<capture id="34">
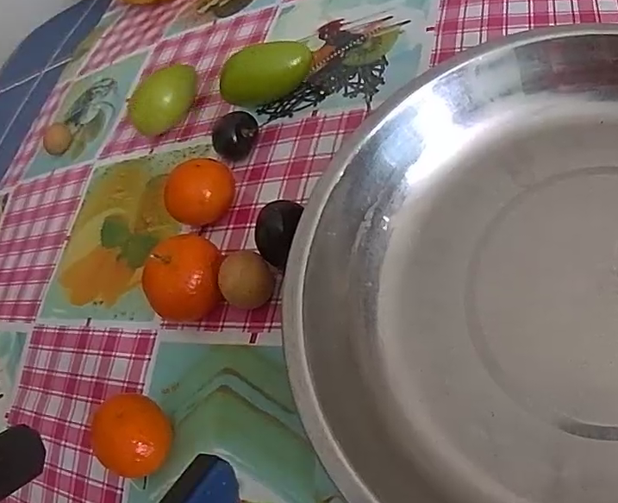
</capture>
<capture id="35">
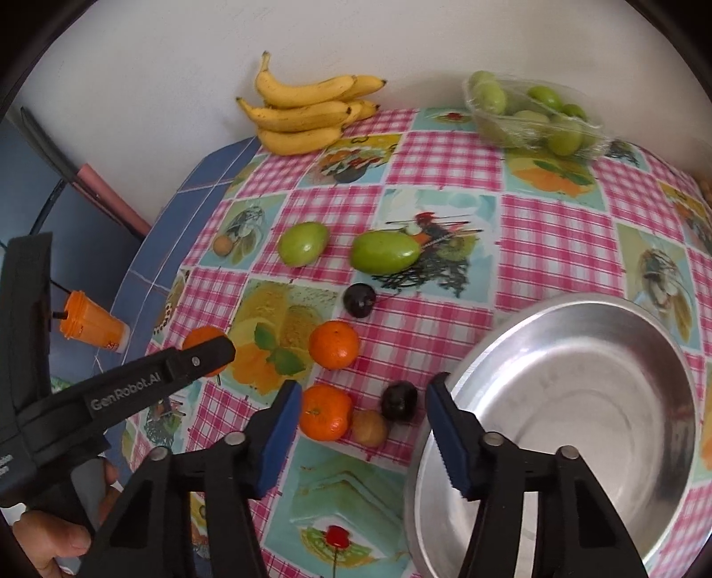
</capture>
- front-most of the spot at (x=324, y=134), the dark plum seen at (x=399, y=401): the dark plum seen at (x=399, y=401)
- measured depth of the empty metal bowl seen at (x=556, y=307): 14 centimeters
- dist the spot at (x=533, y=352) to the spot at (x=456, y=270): 9 centimeters
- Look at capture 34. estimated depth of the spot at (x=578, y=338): 17 centimeters
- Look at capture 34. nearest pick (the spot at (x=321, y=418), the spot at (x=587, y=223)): the spot at (x=321, y=418)
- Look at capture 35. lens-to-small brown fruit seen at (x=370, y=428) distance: 16 centimeters
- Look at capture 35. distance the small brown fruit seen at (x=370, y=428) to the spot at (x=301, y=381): 8 centimeters
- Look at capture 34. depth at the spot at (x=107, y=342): 28 centimeters
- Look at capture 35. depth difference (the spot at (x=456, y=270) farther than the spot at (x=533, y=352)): 5 centimeters
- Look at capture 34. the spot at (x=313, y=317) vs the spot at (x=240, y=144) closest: the spot at (x=313, y=317)
